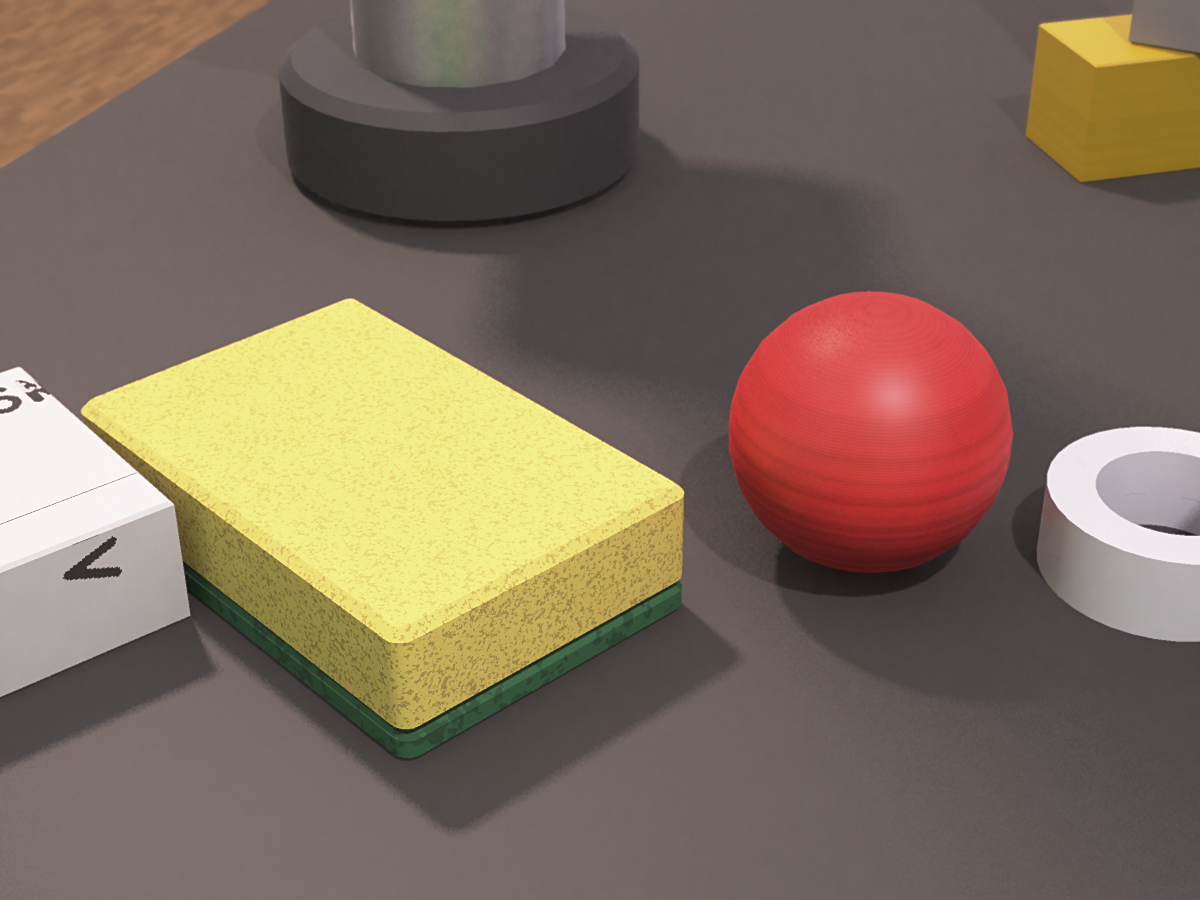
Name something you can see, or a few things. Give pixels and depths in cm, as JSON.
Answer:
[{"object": "ball", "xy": [870, 432], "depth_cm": 37.3}]

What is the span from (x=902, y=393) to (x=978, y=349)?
0.083 feet

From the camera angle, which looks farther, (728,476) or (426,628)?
(728,476)

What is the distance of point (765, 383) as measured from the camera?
0.386 meters

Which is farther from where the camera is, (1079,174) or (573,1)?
(573,1)

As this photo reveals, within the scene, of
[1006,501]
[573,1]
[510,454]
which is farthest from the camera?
[573,1]

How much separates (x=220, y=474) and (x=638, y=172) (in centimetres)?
23.3

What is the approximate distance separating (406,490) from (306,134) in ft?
0.671

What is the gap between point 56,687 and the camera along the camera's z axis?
378 millimetres

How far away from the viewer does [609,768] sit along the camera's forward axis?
357 millimetres

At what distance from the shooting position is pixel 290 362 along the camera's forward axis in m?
0.426

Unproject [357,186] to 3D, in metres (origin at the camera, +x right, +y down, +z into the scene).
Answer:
(-0.069, -0.075, 0.550)

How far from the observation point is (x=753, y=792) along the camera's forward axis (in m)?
0.352

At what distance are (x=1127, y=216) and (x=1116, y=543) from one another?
0.652 feet

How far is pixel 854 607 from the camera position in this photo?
0.399 metres

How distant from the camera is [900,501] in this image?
376 millimetres

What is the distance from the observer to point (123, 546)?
0.378 meters

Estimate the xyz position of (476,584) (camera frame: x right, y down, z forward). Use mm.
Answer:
(-23, 25, 356)
